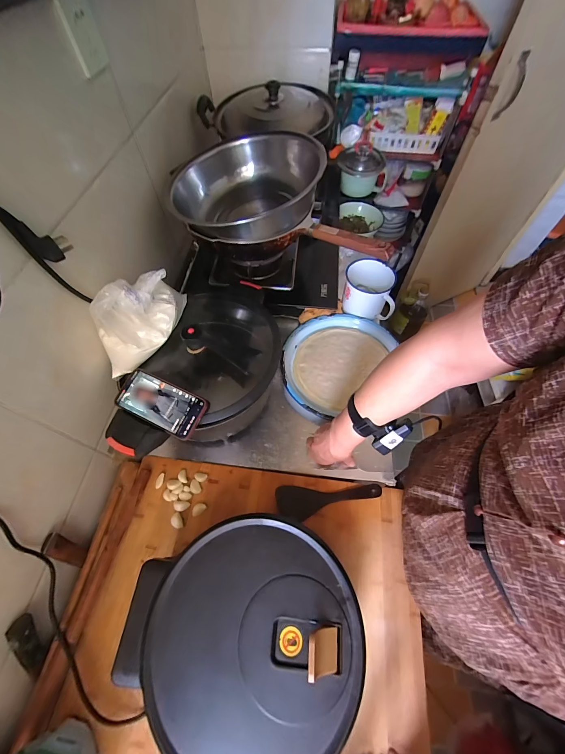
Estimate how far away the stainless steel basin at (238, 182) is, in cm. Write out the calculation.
Opposite edges: (169, 191), (327, 165)
Actual size ≈ 36.8 cm
Size in the image = √((327 - 169)² + (191 - 165)²) = 160 px
Focal length ≈ 290 px
Distance = focal length × actual size / size in the image = 290 × 36.8 / 160 = 66.7 cm
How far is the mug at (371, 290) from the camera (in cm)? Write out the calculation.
Opposite edges: (368, 258), (368, 319)
Actual size ≈ 16.5 cm
Size in the image = 319 - 258 = 61 px
Distance = focal length × actual size / size in the image = 290 × 16.5 / 61 = 78.4 cm
